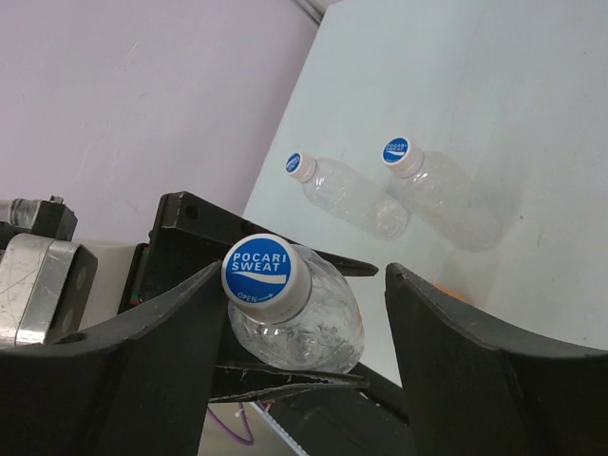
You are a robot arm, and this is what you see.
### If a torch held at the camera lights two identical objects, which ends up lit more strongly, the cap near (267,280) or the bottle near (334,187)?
the cap

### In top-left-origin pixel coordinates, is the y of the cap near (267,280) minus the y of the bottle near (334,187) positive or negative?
positive

